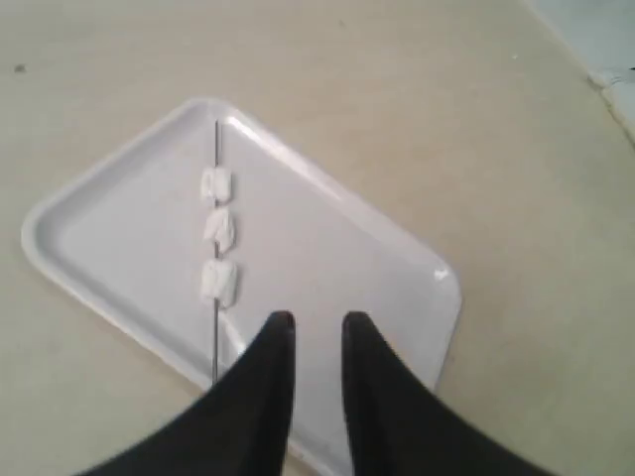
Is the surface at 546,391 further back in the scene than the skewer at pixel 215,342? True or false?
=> True.
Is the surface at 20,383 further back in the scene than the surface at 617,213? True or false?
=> False.
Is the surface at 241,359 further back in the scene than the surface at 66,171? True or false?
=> False.
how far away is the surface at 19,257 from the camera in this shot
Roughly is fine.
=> Approx. 10 inches.
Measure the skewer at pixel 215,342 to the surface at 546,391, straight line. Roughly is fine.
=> Approx. 10 inches.
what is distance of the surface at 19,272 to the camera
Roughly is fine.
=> Approx. 10 inches.
